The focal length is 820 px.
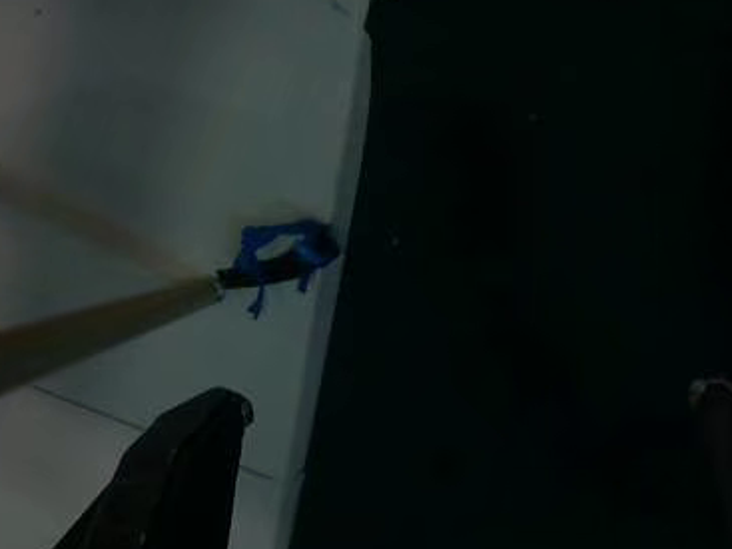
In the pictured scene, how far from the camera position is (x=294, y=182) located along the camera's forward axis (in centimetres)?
77.9

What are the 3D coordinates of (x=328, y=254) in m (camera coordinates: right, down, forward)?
(-0.034, -0.019, 0.772)

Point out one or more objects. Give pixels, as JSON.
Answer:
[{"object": "black mat", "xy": [647, 210]}]

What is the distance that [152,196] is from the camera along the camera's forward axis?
830 mm

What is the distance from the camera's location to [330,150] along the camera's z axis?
75.3 cm

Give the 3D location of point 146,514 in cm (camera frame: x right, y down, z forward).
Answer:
(-2.2, 2.4, 8.2)

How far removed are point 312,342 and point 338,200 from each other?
0.495 feet

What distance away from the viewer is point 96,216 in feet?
2.782

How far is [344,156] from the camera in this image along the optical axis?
29.30 inches

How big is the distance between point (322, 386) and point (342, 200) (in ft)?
0.646

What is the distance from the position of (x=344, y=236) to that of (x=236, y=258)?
11.5 cm

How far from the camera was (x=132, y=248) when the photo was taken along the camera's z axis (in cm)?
84.8

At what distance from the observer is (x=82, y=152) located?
0.839 m

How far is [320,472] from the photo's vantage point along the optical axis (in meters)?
0.873
